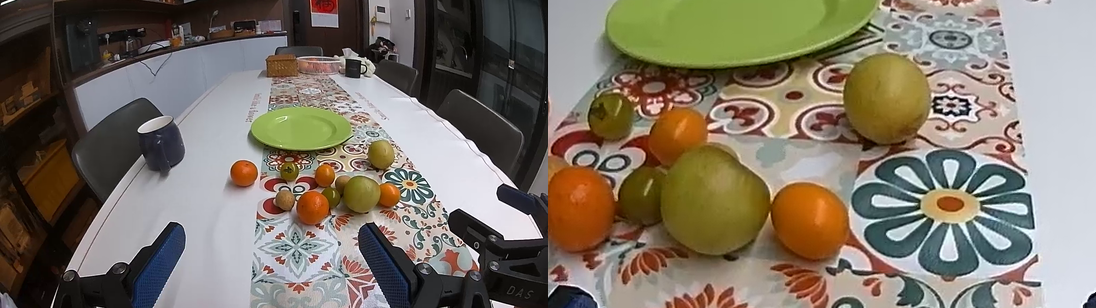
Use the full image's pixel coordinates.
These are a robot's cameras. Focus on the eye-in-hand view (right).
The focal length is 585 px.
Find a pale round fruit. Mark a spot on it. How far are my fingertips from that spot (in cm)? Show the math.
Where the fingertips would meet: pixel (845, 277), depth ≈ 12.9 cm
Pale round fruit: pixel (886, 97), depth ≈ 30.1 cm
Ahead = object depth - fingertip depth = 30.1 - 12.9 = 17.2 cm
Right of the fingertips ≈ 2.3 cm
Down from the fingertips ≈ -4.6 cm
Total distance = √(ahead² + right² + down²) = √(17.2² + 2.3² + (-4.6)²) = 18.0 cm
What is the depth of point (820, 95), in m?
0.371
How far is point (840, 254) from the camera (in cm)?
26.1
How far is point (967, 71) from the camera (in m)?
0.393
